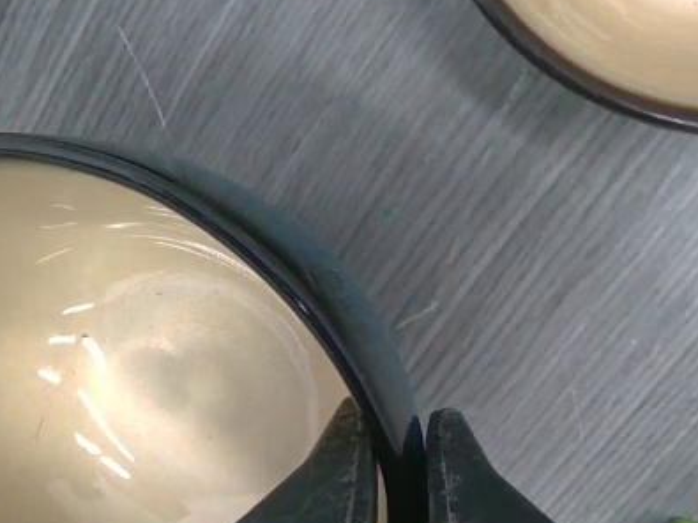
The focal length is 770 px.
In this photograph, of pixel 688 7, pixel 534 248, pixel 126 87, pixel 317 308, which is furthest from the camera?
pixel 126 87

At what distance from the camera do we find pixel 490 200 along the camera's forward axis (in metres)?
0.187

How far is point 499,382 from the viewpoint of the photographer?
0.192m

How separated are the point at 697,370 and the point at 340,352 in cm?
11.1

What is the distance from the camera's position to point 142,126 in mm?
213

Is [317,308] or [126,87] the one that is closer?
[317,308]

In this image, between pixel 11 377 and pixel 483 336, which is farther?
pixel 483 336

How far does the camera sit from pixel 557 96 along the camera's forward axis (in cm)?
18.0

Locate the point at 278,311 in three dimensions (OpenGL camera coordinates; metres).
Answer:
(-0.014, -0.011, -0.161)

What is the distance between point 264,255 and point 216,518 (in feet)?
0.310

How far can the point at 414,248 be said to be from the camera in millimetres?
194

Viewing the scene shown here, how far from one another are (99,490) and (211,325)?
0.048 metres

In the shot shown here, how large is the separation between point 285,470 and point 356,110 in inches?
3.52

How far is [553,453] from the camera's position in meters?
0.189

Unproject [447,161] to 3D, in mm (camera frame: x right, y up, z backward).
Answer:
(25, 24, -190)

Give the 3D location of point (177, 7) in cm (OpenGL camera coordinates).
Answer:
(-4.3, 6.4, -20.6)

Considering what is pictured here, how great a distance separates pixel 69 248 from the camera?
15.6 centimetres

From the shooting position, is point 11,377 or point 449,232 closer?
point 11,377

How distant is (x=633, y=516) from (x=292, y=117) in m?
0.134

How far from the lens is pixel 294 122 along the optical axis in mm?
200

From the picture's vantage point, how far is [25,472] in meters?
0.172

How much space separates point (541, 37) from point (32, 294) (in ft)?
0.361

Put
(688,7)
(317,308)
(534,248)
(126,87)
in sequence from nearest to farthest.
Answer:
(317,308) < (688,7) < (534,248) < (126,87)
